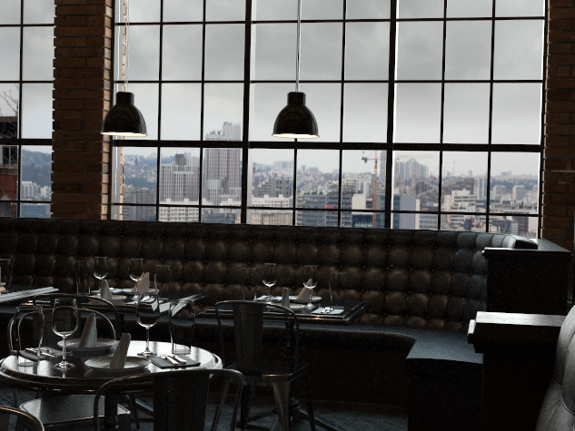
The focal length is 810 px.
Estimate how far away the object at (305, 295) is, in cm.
511.9
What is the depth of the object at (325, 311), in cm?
462.8
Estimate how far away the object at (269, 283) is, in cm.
493.4
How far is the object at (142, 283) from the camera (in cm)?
531.1
